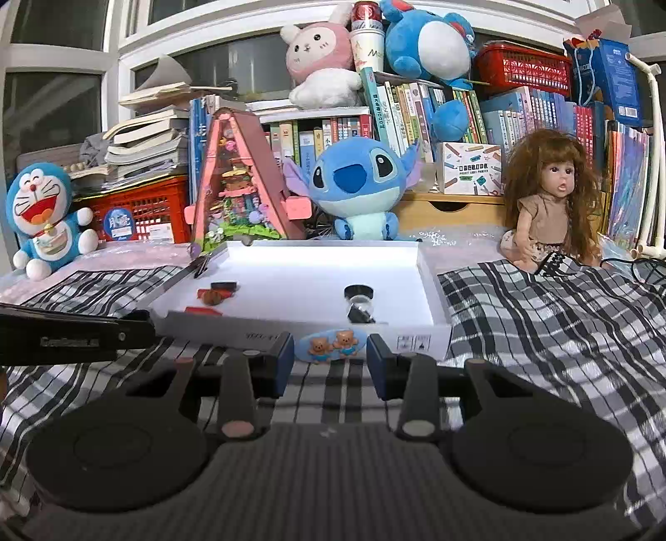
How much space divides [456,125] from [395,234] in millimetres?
242

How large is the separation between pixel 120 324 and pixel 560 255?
21.52 inches

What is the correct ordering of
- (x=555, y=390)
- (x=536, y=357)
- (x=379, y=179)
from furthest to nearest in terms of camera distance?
(x=379, y=179) > (x=536, y=357) > (x=555, y=390)

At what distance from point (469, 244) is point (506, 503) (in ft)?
1.720

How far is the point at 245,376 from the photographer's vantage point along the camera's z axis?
7.8cm

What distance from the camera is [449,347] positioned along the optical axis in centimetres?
25.1

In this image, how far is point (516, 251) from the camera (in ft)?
1.393

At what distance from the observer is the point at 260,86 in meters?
0.763

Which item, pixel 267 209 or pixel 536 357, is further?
pixel 267 209

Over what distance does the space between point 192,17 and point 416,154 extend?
71.4 centimetres

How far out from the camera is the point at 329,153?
441mm

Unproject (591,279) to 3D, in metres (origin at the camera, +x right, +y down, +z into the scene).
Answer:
(0.377, 0.020, 0.328)

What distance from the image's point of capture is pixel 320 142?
560mm

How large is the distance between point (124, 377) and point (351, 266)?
0.315 meters

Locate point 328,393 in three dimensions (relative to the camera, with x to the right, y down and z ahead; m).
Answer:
(-0.001, 0.093, 0.212)

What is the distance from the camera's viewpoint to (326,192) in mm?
445

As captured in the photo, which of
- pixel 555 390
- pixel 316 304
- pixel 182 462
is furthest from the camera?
pixel 316 304

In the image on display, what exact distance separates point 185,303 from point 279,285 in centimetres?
11.9

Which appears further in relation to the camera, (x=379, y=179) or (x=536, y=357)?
(x=379, y=179)

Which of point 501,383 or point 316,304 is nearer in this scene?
point 501,383

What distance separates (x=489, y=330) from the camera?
25.8 centimetres

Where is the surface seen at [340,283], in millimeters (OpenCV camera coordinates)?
(13, 22, 384)

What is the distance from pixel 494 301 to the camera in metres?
0.301
